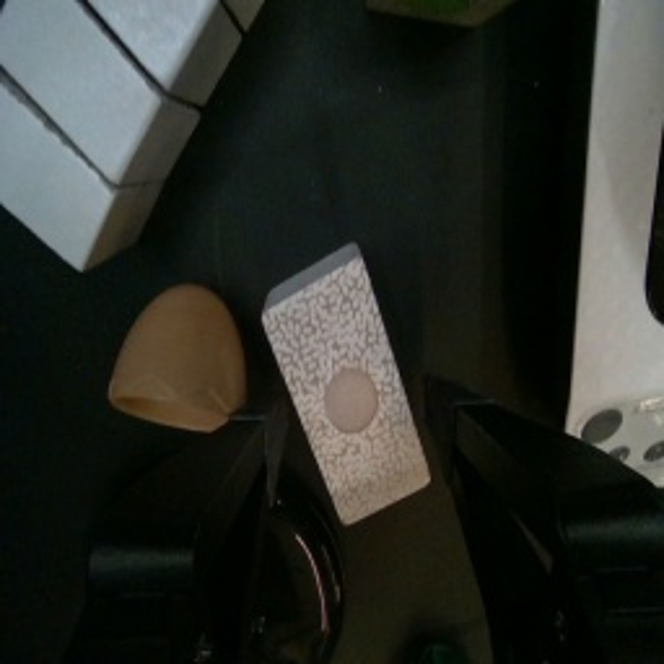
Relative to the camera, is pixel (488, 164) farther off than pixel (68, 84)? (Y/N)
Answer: Y.
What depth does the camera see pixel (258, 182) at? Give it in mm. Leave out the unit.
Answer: 139
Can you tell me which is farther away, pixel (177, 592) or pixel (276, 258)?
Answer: pixel (276, 258)
